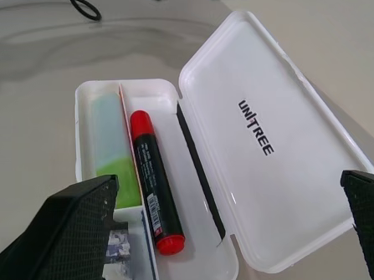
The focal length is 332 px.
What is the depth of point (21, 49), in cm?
32.4
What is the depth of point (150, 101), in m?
0.303
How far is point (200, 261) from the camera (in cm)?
21.4
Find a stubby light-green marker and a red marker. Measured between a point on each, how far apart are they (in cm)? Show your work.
Stubby light-green marker: pixel (111, 154), depth ≈ 24.7 cm
Red marker: pixel (156, 184), depth ≈ 23.4 cm
Difference across the image ≈ 4.2 cm
Depth difference = 24.7 - 23.4 = 1.3 cm
Total distance = √(difference across the image² + depth difference²) = √(4.2² + 1.3²) = 4.4 cm
